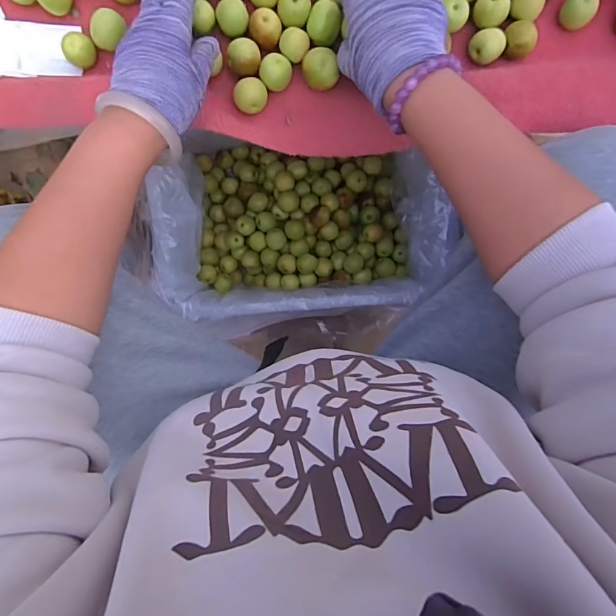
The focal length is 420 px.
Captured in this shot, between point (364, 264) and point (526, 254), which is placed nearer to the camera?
point (526, 254)

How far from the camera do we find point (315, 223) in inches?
26.22

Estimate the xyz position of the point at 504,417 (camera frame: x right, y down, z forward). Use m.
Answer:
(0.120, 0.067, 0.257)

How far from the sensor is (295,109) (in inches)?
17.50

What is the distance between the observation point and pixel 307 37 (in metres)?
0.414

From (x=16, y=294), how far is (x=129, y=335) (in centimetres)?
12.3

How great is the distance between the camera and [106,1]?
422 millimetres

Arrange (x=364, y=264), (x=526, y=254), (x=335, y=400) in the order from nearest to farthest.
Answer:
1. (x=335, y=400)
2. (x=526, y=254)
3. (x=364, y=264)

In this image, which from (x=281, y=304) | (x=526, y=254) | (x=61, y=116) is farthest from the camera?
(x=281, y=304)

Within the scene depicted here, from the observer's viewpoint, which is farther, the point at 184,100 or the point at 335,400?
the point at 184,100

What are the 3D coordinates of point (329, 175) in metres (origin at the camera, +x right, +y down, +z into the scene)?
(0.035, -0.222, 0.706)

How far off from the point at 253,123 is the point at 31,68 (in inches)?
8.81

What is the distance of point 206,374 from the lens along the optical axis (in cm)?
44.5

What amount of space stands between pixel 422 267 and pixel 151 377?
0.415 metres

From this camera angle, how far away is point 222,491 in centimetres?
23.6

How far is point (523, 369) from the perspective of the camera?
0.305 metres

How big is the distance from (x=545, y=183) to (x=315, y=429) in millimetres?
232

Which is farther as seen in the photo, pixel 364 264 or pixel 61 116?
pixel 364 264

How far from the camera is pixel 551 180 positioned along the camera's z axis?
294 mm

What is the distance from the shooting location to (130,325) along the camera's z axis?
1.299ft

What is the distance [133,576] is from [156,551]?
0.048 ft

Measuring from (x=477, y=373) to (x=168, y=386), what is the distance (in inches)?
11.89

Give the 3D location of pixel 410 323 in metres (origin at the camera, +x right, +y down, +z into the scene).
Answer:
(0.112, 0.017, 0.457)
